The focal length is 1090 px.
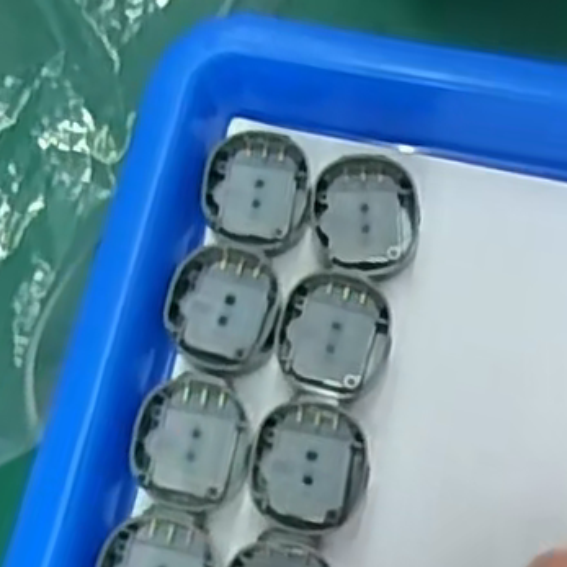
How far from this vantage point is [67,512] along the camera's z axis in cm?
24.9

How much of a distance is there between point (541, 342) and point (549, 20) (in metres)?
0.12

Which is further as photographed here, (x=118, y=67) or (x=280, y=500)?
(x=118, y=67)

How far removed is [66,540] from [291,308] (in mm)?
71

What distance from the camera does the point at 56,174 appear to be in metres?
0.28

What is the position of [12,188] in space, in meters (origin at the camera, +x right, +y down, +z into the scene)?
(-0.069, -0.024, 0.278)

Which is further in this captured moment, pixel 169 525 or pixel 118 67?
pixel 118 67

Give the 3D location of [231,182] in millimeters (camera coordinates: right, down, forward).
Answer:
(-13, -24, 262)

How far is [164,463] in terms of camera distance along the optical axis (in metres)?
0.24

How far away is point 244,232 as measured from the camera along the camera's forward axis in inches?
10.17

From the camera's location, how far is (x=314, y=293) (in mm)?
253

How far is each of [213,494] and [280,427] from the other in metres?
0.02

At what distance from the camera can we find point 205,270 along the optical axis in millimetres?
255

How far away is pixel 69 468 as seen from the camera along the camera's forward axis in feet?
0.82

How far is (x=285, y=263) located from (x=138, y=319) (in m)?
0.04

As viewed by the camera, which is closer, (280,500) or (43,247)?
(280,500)

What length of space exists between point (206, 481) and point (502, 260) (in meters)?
0.09

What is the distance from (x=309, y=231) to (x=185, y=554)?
0.253 ft

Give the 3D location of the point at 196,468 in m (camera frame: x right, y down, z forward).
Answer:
(-0.019, 0.040, 0.242)

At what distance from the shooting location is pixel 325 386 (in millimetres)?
246

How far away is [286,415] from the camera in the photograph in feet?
0.80
